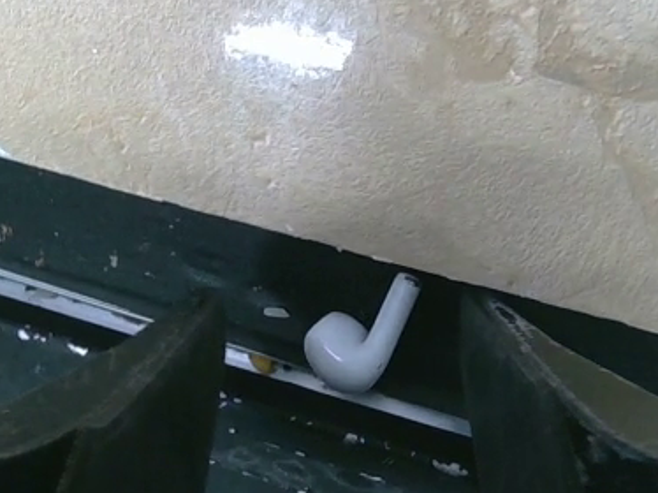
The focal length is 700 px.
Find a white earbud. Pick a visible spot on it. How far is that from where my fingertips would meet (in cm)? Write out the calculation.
Where the fingertips would meet: at (341, 305), depth ≈ 14.9 cm
White earbud: at (347, 356), depth ≈ 15.0 cm
Ahead = object depth - fingertip depth = 15.0 - 14.9 = 0.1 cm
Right of the fingertips ≈ 0.1 cm
Down from the fingertips ≈ 1.1 cm
Total distance = √(ahead² + right² + down²) = √(0.1² + 0.1² + 1.1²) = 1.1 cm
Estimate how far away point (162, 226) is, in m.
0.16
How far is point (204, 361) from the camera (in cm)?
12.8
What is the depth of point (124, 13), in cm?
12.8
